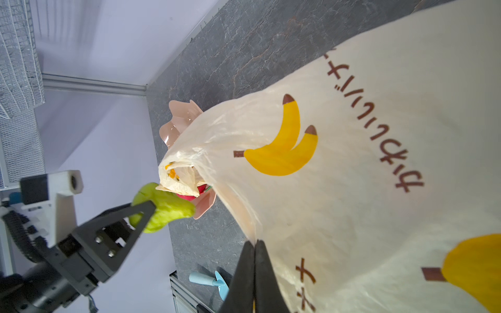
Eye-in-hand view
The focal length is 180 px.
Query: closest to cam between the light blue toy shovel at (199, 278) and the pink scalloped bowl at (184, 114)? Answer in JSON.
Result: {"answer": "pink scalloped bowl"}
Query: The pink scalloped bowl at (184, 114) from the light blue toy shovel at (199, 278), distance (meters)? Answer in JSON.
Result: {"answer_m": 0.443}
